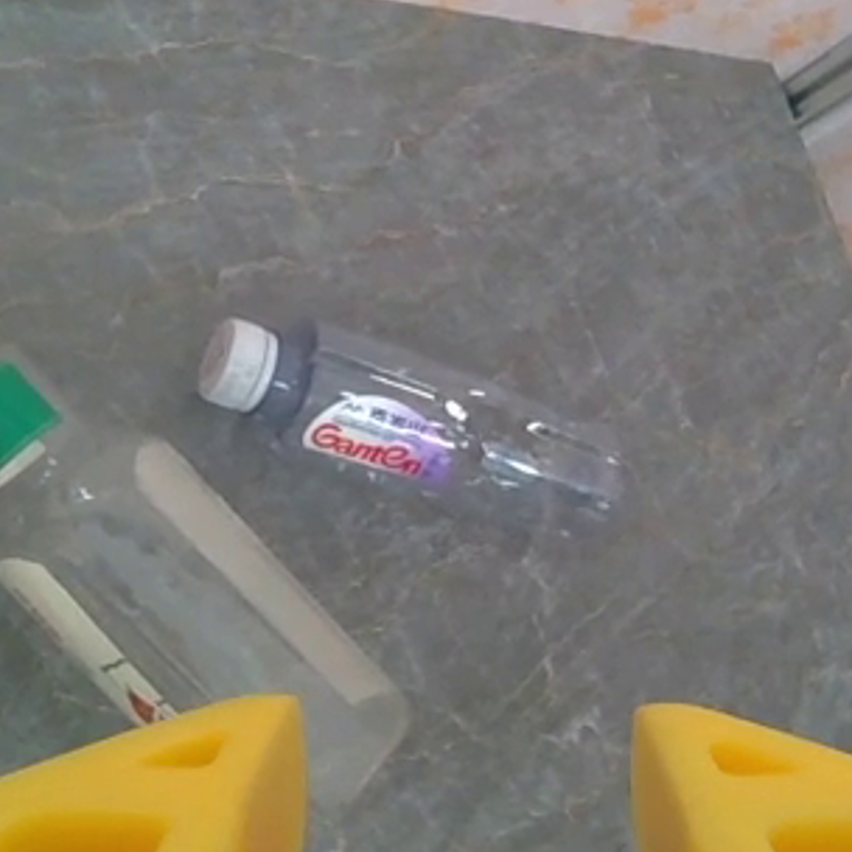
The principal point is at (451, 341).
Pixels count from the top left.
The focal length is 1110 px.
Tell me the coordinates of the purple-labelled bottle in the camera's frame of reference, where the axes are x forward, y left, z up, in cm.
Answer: (40.4, 3.8, -2.2)
